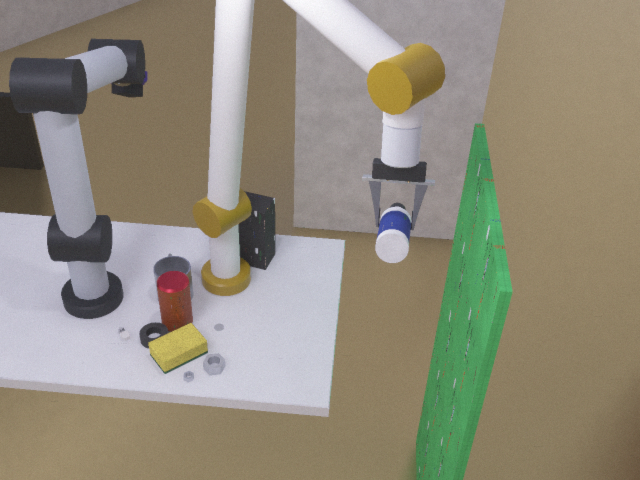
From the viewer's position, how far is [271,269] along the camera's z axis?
1.749 metres

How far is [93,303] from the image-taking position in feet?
5.219

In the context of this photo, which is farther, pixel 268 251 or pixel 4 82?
pixel 4 82

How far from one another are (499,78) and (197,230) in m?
2.943

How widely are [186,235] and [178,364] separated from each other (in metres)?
0.429

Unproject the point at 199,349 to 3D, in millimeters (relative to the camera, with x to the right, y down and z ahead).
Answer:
(-244, 222, 1515)

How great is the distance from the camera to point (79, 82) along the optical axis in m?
1.332

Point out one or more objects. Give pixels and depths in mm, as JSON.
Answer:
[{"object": "bottle", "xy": [393, 234], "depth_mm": 1193}, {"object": "can", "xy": [174, 299], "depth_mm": 1517}]

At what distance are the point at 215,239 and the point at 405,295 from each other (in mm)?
1384

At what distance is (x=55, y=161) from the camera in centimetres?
138.6

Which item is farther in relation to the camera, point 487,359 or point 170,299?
point 170,299

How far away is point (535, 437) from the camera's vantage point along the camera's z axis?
2.359 meters

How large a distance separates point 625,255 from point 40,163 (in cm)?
258.7

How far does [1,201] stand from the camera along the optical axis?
323.2cm

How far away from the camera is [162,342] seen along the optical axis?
59.34 inches

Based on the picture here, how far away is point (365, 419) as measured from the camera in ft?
7.845

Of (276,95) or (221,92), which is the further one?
(276,95)

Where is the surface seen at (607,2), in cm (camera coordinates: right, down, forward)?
(203.8, -168.3, 530.4)
